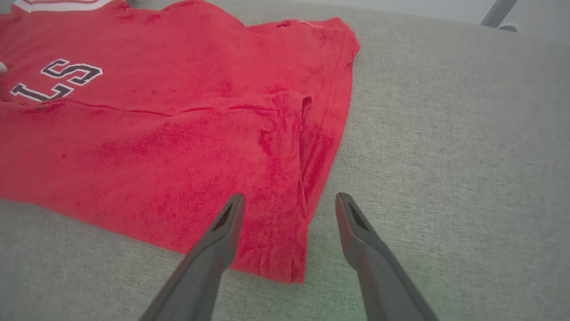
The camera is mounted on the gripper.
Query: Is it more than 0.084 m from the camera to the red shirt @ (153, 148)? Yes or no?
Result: yes
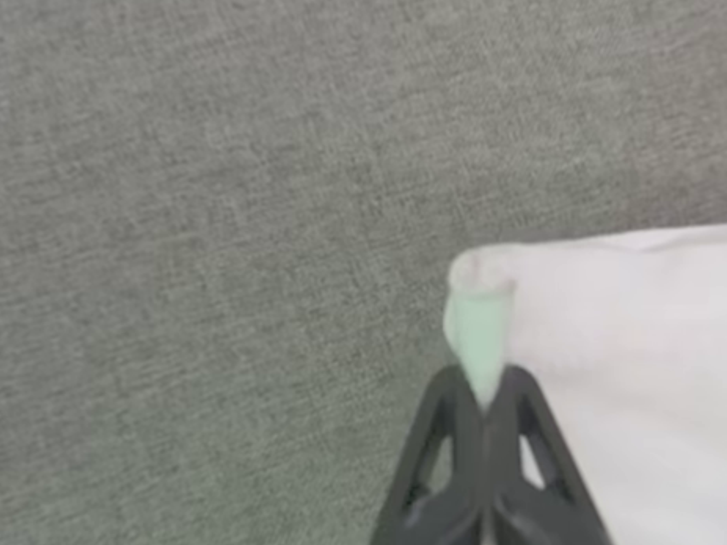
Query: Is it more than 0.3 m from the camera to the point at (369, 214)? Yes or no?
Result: no
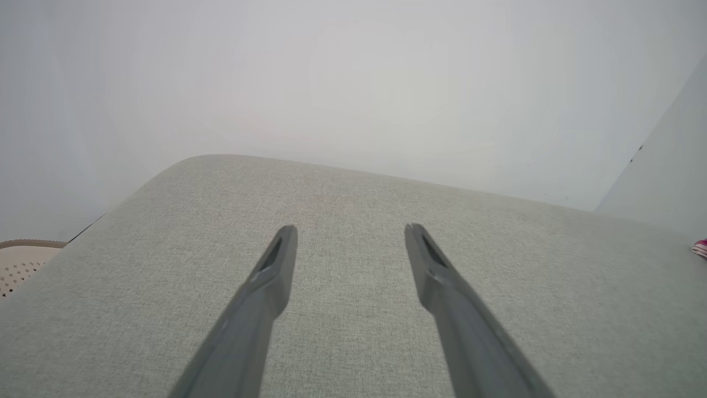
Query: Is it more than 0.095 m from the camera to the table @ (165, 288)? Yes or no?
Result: yes
